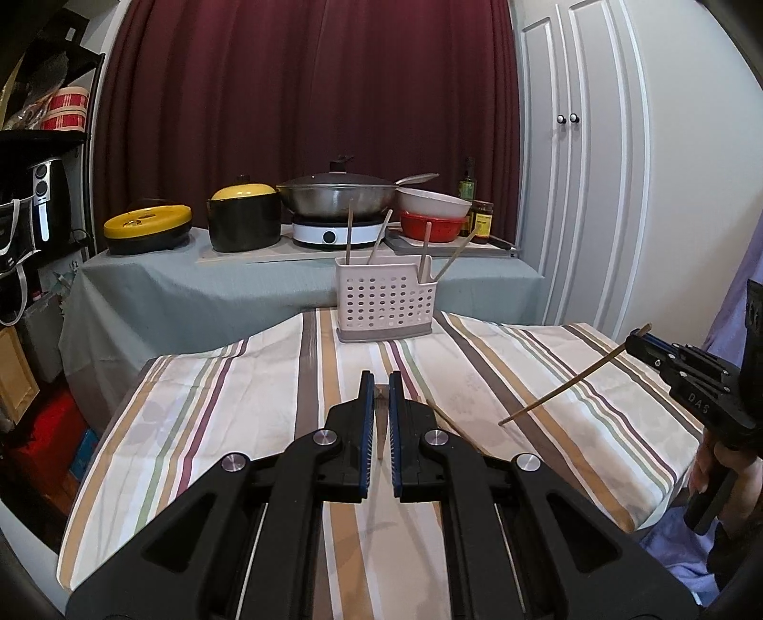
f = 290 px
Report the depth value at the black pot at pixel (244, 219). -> Approximately 66.1 centimeters.
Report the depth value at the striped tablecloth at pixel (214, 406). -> Approximately 35.3 centimeters.
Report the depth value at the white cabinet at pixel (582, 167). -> Approximately 74.8 centimeters.
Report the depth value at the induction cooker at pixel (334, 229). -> Approximately 66.3 centimeters.
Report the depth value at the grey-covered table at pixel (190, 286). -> Approximately 56.4 centimeters.
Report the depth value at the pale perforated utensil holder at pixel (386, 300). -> Approximately 52.6 centimeters.
